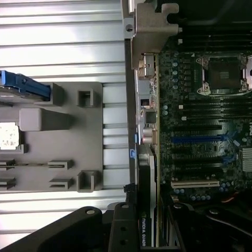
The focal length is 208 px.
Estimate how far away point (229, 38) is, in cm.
37.6
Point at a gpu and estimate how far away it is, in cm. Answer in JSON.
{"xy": [146, 179], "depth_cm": 13.9}
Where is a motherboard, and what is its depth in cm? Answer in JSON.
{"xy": [216, 115], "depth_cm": 38.0}
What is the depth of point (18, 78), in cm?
25.3
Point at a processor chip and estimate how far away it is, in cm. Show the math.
Position in the image: (7, 133)
Opposite edges: (7, 122), (7, 149)
Size in pixels = 149 - 122 = 27 px
True size ≈ 5.0 cm
Depth = focal length * true size / size in pixels = 208 * 5.0 / 27 = 38.5 cm
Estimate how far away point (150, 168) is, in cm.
13.9
